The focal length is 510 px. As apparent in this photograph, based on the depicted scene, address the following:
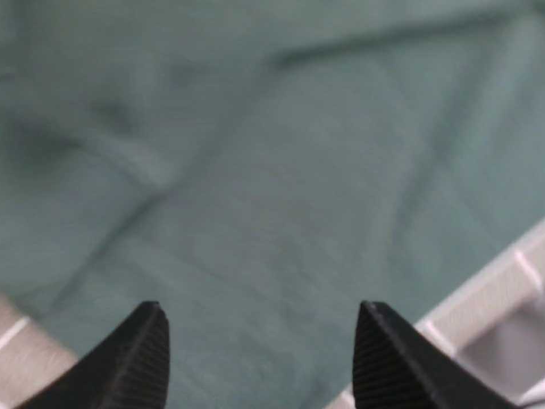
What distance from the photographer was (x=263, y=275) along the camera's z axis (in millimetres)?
203

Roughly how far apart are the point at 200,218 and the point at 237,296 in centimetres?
3.7

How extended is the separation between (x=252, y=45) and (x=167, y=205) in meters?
0.06

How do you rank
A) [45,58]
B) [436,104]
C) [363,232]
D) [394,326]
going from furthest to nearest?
1. [363,232]
2. [436,104]
3. [45,58]
4. [394,326]

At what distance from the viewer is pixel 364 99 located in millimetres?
182

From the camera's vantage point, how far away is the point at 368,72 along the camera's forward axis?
18.0 cm

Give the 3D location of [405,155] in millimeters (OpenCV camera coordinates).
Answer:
(49, -18, 192)

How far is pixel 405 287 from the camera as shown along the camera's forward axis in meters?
0.22

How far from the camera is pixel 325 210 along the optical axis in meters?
0.20

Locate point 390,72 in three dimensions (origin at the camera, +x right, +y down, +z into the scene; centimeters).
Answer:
(4.1, -4.6, 18.0)

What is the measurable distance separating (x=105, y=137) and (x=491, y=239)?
16.0 cm

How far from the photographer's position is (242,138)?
182mm

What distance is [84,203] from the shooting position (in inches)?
7.05

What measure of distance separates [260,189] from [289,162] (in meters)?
0.01

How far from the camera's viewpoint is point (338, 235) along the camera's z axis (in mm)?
206

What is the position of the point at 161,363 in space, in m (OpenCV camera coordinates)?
(-0.023, 0.033, 0.105)

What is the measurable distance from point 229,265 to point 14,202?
8.0cm

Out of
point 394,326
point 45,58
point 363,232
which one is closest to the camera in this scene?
point 394,326

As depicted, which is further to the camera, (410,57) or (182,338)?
(182,338)

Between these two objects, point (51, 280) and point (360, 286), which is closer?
point (51, 280)

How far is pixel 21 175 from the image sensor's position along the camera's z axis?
0.17 m

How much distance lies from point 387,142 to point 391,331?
104 mm

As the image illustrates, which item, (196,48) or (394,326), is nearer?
(394,326)
